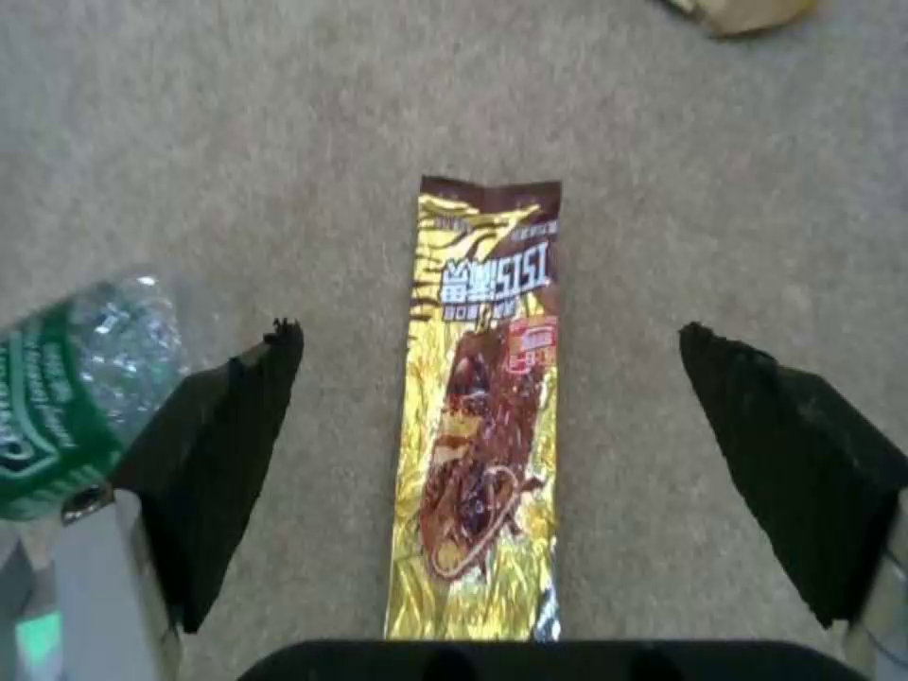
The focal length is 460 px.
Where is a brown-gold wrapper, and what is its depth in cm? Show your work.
Location: (474, 507)
Endpoints: (403, 408), (555, 409)
Span in the image = √((555 − 403)² + (409 − 408)²) = 152 px
Real span ≈ 6.9 cm
Distance = focal length × real span / span in the image = 460 × 6.9 / 152 = 20.9 cm
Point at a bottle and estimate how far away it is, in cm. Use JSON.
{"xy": [90, 365], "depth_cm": 16.8}
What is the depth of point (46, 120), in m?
0.255
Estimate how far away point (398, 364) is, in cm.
22.4
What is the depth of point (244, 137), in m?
0.253
